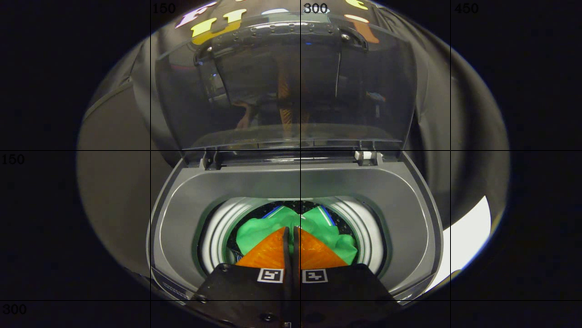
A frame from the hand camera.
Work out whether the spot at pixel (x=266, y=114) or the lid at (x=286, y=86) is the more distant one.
The spot at pixel (x=266, y=114) lies farther out.
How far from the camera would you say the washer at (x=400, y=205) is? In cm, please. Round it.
Around 16 cm.
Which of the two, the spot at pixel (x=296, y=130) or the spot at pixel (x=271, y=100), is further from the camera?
That's the spot at pixel (x=296, y=130).
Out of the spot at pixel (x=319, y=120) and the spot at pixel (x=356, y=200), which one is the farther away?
The more distant is the spot at pixel (x=356, y=200).
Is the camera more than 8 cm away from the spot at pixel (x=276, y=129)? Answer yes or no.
yes
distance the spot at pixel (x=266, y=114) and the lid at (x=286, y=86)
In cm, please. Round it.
Somewhere around 5 cm.
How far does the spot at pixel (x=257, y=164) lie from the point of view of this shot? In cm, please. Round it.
20 cm.
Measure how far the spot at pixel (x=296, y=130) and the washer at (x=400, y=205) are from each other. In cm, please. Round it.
Close to 18 cm.
